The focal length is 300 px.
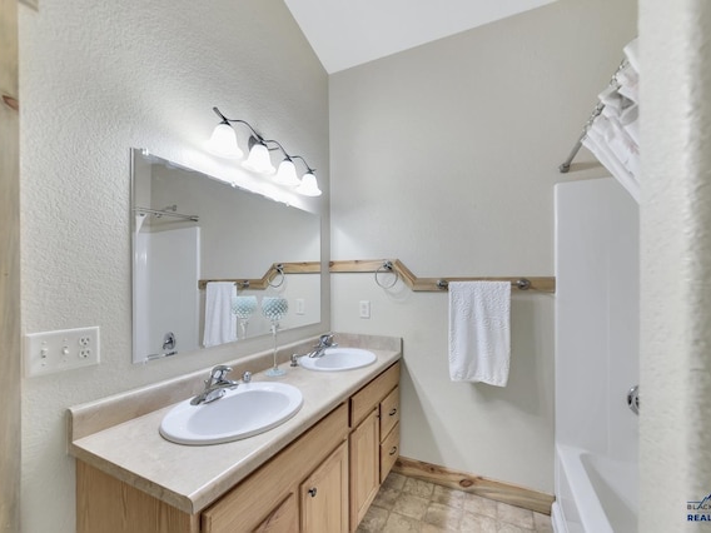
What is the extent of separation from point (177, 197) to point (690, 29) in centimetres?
139

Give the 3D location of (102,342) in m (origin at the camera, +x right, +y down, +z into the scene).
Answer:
(-0.81, 0.24, 0.97)

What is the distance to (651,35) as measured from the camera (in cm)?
35

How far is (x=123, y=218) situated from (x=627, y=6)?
249 centimetres

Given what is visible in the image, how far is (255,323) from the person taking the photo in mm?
1552

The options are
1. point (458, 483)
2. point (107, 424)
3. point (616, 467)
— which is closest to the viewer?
point (107, 424)

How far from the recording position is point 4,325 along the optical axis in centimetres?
77

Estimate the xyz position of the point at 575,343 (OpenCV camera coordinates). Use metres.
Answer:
(1.14, 0.40, 1.54)

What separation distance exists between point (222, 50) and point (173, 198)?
2.50ft

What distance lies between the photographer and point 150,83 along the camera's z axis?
1.11 m

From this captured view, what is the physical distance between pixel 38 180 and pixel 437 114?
1.89 metres

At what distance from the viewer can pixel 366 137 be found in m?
2.08

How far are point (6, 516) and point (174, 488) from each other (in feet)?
1.58

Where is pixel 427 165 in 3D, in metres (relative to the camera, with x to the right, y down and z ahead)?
(0.46, -0.64, 1.90)

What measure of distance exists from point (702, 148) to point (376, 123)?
1.98 m

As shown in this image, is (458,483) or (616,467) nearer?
(616,467)

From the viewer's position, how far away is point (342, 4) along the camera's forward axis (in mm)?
1776

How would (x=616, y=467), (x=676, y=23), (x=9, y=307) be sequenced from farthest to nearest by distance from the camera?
(x=616, y=467)
(x=9, y=307)
(x=676, y=23)

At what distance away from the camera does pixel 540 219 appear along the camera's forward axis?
5.36 ft

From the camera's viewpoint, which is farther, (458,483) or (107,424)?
(458,483)

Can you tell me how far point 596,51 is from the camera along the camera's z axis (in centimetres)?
154

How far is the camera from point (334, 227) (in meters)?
2.19

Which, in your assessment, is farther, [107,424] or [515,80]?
[515,80]
